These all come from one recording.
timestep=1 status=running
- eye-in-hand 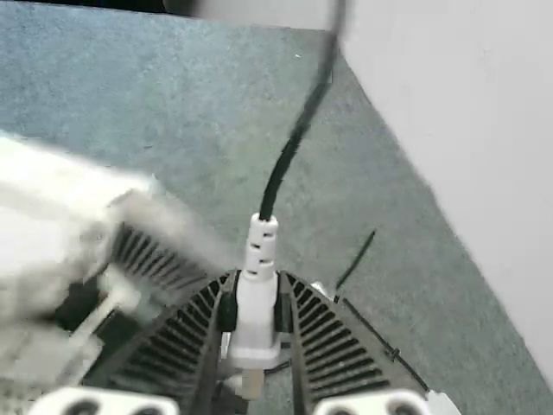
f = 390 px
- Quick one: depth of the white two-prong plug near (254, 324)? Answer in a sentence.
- The z-distance from the camera to the white two-prong plug near (254, 324) is 118 mm.
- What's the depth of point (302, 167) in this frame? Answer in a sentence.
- Point (302, 167) is at a depth of 540 mm.
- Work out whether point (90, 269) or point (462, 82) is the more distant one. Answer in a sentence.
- Comparing point (90, 269) with point (462, 82), the object at greater depth is point (462, 82).
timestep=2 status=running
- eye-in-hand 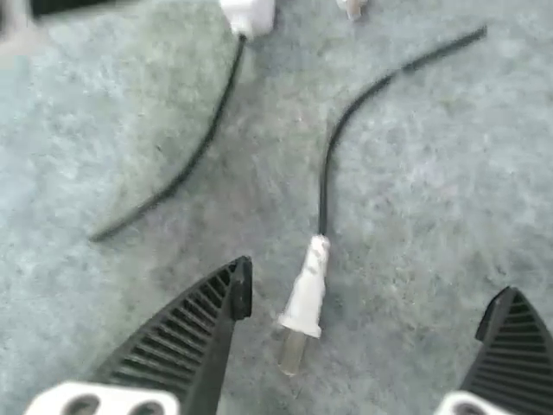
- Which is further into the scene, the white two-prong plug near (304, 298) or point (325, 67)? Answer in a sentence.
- Between the white two-prong plug near (304, 298) and point (325, 67), the more distant from the lens is point (325, 67).
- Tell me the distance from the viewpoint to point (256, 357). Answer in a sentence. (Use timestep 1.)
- The depth of point (256, 357) is 119 mm.
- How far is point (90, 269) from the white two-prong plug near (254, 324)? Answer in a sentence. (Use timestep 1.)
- From point (90, 269) to the white two-prong plug near (254, 324) it is 50 mm.
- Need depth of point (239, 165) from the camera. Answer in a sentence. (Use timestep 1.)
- The estimated depth of point (239, 165) from the camera is 502 mm.
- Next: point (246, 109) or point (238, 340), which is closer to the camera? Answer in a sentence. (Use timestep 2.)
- Looking at point (246, 109) and point (238, 340), the camera sits closer to point (238, 340).
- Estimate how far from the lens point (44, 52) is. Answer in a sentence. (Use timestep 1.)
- Along the camera's viewing axis, point (44, 52) is 488 mm out.
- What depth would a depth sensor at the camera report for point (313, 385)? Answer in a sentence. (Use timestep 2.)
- The camera depth at point (313, 385) is 155 mm.
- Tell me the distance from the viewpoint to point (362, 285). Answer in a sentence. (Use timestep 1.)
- Along the camera's viewing axis, point (362, 285) is 468 mm out.
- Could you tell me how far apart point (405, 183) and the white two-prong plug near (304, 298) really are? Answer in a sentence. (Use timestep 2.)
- The distance separating point (405, 183) and the white two-prong plug near (304, 298) is roughly 65 mm.
